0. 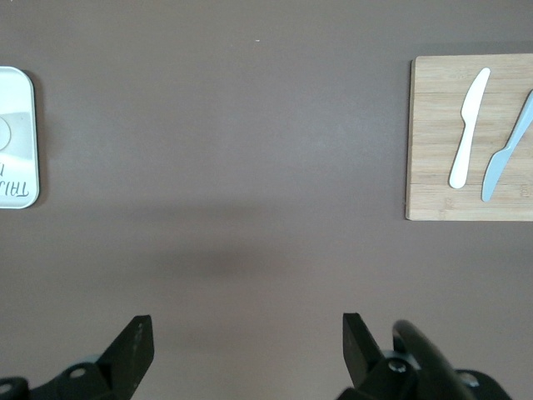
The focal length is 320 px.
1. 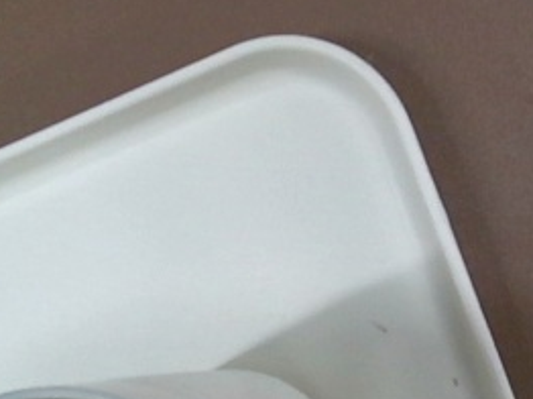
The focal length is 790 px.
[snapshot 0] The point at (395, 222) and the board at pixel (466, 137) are 16 centimetres apart.
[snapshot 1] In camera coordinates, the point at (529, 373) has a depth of 18 centimetres.
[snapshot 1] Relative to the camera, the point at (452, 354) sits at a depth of 19 centimetres.
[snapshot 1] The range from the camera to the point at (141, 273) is 21 centimetres.
